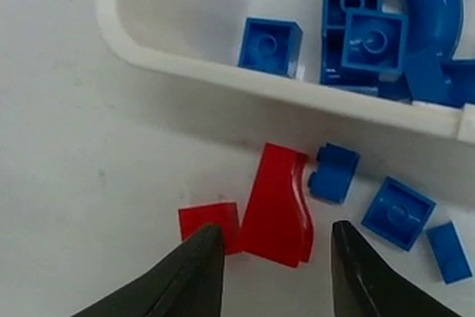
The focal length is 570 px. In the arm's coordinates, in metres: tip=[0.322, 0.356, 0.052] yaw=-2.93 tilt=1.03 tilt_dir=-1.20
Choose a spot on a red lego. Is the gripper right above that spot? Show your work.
Red lego: pixel (275, 232)
Where the gripper would land: (287, 234)
Error right in the picture ≈ -0.004 m
Error up in the picture ≈ 0.001 m
Picture right, in the arm's axes = (cos(yaw), sin(yaw)) = (cos(-2.93), sin(-2.93)) = (-0.978, -0.210)
Picture up, in the arm's axes = (-sin(yaw), cos(yaw)) = (0.210, -0.978)
Move = error right · picture right + error up · picture up = -0.004 · (-0.978, -0.210) + 0.001 · (0.210, -0.978) = (0.004, 0.000) m
New position = tip + move = (0.322, 0.356) + (0.004, 0.000) = (0.326, 0.356) m
Length of the move = √(0.004² + 0.000²) = 0.004 m
Lined up (within 0.02 m)? 0.004 < 0.02, so yes
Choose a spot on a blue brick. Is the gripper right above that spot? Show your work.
Blue brick: pixel (397, 215)
Where the gripper would land: (287, 234)
Error right in the picture ≈ 0.030 m
Error up in the picture ≈ 0.005 m
Picture right, in the arm's axes = (cos(yaw), sin(yaw)) = (cos(-2.93), sin(-2.93)) = (-0.978, -0.210)
Picture up, in the arm's axes = (-sin(yaw), cos(yaw)) = (0.210, -0.978)
Move = error right · picture right + error up · picture up = 0.030 · (-0.978, -0.210) + 0.005 · (0.210, -0.978) = (-0.028, -0.011) m
New position = tip + move = (0.322, 0.356) + (-0.028, -0.011) = (0.294, 0.345) m
Length of the move = √((-0.028)² + (-0.011)²) = 0.030 m
Lined up (within 0.02 m)? 0.030 ≥ 0.02, so no
